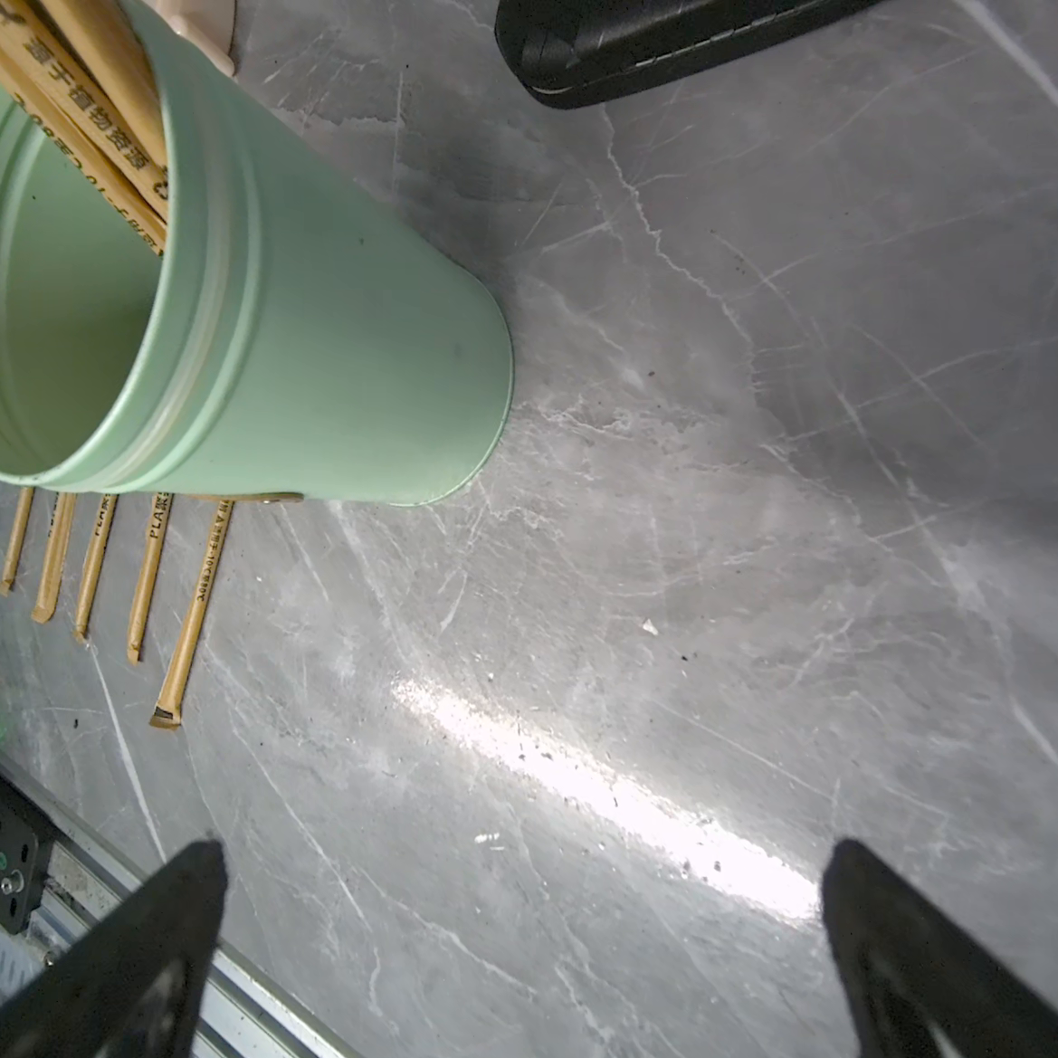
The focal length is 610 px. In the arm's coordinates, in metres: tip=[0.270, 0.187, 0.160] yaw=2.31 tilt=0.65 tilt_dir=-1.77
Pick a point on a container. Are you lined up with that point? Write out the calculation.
Container: at (300, 359)
Where the gripper would land, going straight down: (669, 692)
Gap right in the image ≈ -0.069 m
Gap up in the image ≈ 0.092 m
Image right, in the arm's axes = (cos(yaw), sin(yaw)) = (cos(2.31), sin(2.31)) = (-0.674, 0.739)
Image up, in the arm's axes = (-sin(yaw), cos(yaw)) = (-0.739, -0.674)
Move = gap right * image right + gap up * image up = -0.069 * (-0.674, 0.739) + 0.092 * (-0.739, -0.674) = (-0.021, -0.113) m
New position = tip + move = (0.270, 0.187) + (-0.021, -0.113) = (0.249, 0.074) m
Distance to move = sqrt((-0.021)^2 + (-0.113)^2) = 0.115 m
Lined up (within 0.02 m)? 0.115 >= 0.02, so no
